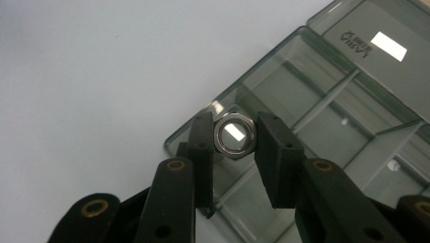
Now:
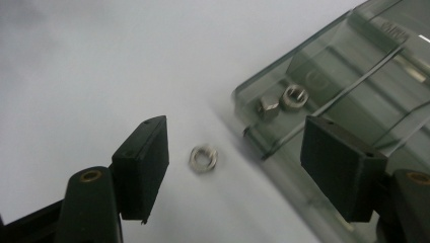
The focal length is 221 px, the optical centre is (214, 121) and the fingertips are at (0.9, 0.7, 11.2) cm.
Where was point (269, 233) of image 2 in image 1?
out of view
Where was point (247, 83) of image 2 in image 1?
[177, 134]
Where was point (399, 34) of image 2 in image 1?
[359, 48]
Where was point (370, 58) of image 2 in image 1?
[331, 73]
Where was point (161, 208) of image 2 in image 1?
out of view
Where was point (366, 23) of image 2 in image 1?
[319, 39]
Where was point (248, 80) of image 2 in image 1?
[179, 130]
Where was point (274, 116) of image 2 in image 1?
[221, 159]
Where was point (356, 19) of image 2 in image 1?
[309, 35]
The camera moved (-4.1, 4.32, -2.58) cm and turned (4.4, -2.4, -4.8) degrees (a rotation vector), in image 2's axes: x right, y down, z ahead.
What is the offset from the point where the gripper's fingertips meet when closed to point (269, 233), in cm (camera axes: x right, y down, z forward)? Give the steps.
Same point in image 1: out of view, so can't triangulate
Depth ≈ 16.4 cm
Right of the camera = (x − centre x) × depth / focal length = (269 − 214) × 16.4 / 221 = 4.1 cm
Down from the camera = (y − centre y) × depth / focal length = (233 − 121) × 16.4 / 221 = 8.3 cm
From the fingertips = (right, down, depth) − fingertips = (4.1, 8.3, 16.4) − (0.9, 0.7, 11.2) = (3.2, 7.6, 5.2) cm
Between the fingers? no
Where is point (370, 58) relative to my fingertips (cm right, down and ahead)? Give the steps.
Same point in image 1: (331, 73)
Lens distortion: small
Without the rotation = (331, 73) rotated by (-4.4, 2.4, 4.8) degrees = (345, 100)
Parallax in y = 100 − 58 = 42 px
Pixels from centre = 100 − 121 = -21 px
Depth = (focal length × move down − pixels from centre × move ahead) / parallax = (221 × 4.32 − (-21) × (-2.58)) / 42 = (954.72 − 54.18) / 42 = 900.54 / 42 = 21.4 cm
Right of the camera = (x − centre x) × depth / focal length = (370 − 214) × 21.4 / 221 = 15.1 cm
Down from the camera = (y − centre y) × depth / focal length = (58 − 121) × 21.4 / 221 = -6.1 cm
From the fingertips = (right, down, depth) − fingertips = (15.1, -6.1, 21.4) − (0.9, 0.7, 11.2) = (14.2, -6.8, 10.2) cm
Between the fingers? no
